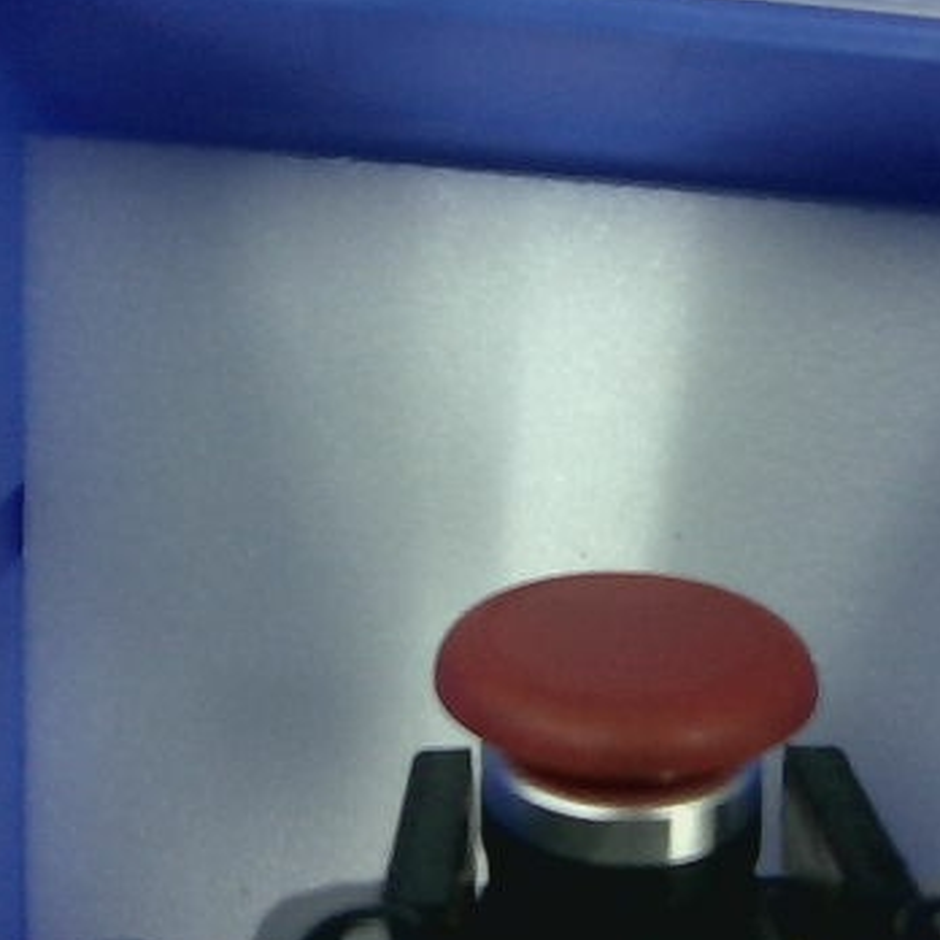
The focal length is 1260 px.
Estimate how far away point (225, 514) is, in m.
0.193
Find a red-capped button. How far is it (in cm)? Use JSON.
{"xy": [611, 682], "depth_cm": 13.1}
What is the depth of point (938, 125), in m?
0.170
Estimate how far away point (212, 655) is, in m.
0.197
